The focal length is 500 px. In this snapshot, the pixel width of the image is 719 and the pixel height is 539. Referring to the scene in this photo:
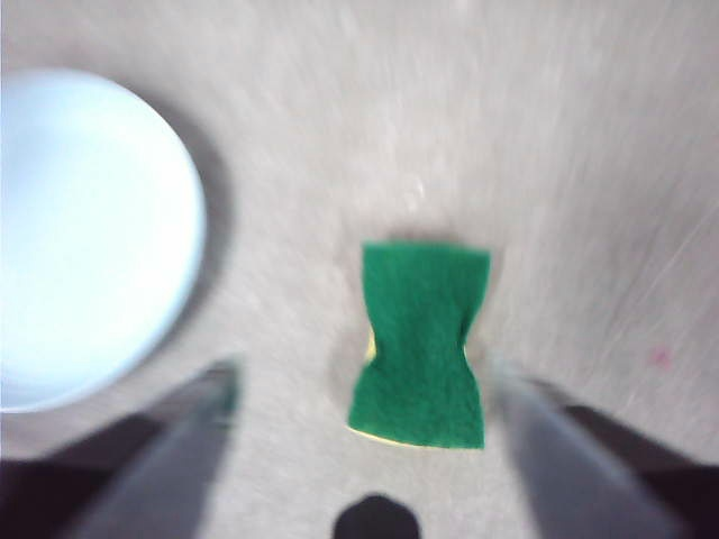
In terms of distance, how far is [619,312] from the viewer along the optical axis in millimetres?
276

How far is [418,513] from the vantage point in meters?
0.08

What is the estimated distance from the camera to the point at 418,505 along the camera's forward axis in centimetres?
7.6

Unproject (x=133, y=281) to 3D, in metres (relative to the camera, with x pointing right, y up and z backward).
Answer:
(-0.138, -0.008, -0.299)

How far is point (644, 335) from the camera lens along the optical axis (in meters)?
0.27

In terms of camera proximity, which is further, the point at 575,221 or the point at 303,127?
the point at 303,127

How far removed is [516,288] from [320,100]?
6.52 inches

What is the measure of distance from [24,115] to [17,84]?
1.8 cm

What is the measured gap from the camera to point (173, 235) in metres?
0.30

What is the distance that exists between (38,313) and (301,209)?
0.549 feet

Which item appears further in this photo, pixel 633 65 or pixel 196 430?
pixel 633 65

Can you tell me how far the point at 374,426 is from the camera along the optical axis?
111 millimetres

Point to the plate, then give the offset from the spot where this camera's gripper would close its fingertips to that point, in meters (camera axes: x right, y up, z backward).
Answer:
(90, 236), offset (-0.168, 0.045, -0.175)

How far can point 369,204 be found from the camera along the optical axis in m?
0.30

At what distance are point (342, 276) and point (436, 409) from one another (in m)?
0.09

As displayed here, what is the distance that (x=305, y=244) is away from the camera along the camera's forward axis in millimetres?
300

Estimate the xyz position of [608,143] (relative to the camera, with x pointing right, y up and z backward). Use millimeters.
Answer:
(139, 73, -296)

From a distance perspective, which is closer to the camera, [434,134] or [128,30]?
[434,134]

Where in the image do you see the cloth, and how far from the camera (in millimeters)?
(420,344), 251 millimeters
